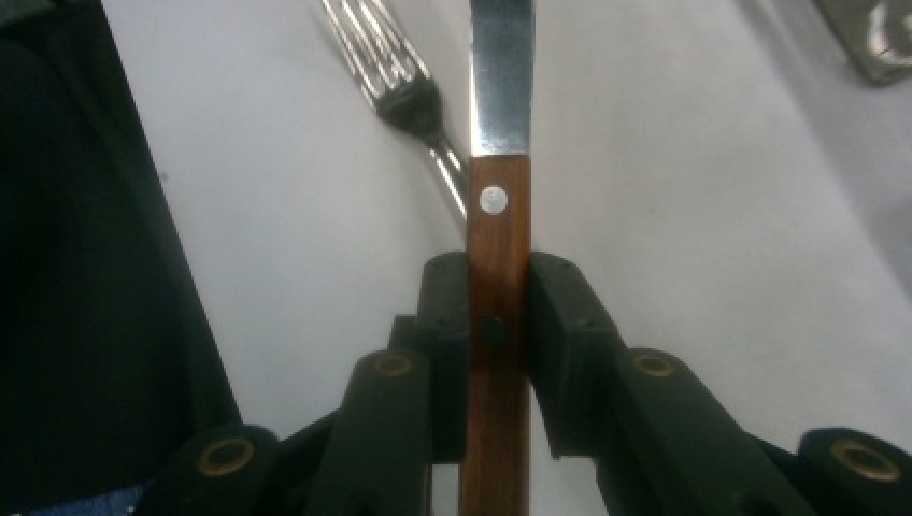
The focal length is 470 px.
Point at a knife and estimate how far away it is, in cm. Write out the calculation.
Position in the image: (495, 465)
Endpoints: (467, 257), (528, 258)
Size in the image = sqrt((528 - 467)^2 + (258 - 257)^2) = 61 px
Physical size: about 1.1 cm
Depth = focal length * physical size / size in the image = 470 * 1.1 / 61 = 8.5 cm
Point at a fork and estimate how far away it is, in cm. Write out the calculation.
Position in the image: (388, 67)
Endpoints: (380, 117), (435, 87)
Size in the image = sqrt((435 - 380)^2 + (117 - 87)^2) = 63 px
Physical size: about 2.2 cm
Depth = focal length * physical size / size in the image = 470 * 2.2 / 63 = 16.4 cm
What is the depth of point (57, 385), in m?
0.184
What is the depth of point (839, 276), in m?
0.154
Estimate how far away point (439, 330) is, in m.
0.068
